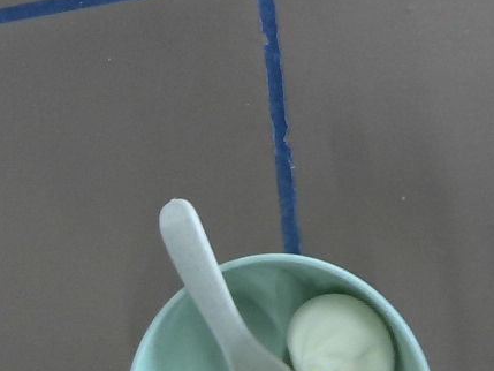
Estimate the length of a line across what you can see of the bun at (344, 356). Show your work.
True size: about 5.0 cm
Opposite edges: (289, 356), (395, 356)
Apparent size = 395 - 289 = 106 px
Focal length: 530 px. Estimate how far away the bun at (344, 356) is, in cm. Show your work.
Distance from the camera = focal length * true size / apparent size = 530 * 5.0 / 106 = 25.0 cm
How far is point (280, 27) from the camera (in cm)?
31.0
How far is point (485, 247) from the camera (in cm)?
28.1
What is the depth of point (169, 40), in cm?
31.9
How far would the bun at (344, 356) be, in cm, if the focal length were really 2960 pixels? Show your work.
Distance from the camera = focal length * true size / apparent size = 2960 * 5.0 / 106 = 139.6 cm
